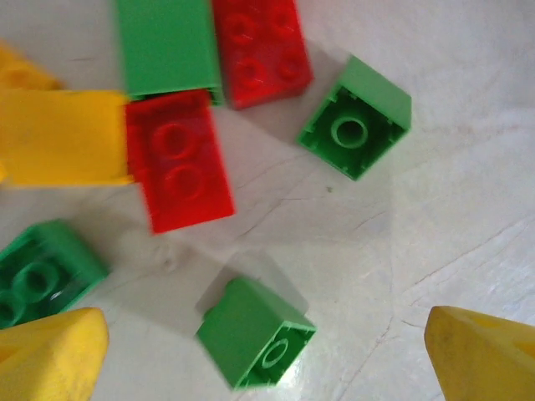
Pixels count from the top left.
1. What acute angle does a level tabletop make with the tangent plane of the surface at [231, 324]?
about 46 degrees
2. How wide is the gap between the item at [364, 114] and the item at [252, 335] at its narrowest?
about 5.7 centimeters
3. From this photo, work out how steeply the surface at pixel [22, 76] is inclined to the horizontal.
about 12 degrees
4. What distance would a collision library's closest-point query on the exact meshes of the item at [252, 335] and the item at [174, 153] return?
about 2.8 centimeters
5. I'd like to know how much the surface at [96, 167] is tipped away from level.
about 1 degree
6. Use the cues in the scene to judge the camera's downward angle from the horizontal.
about 85 degrees
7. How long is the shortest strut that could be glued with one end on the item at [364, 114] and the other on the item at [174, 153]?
about 3.3 centimeters
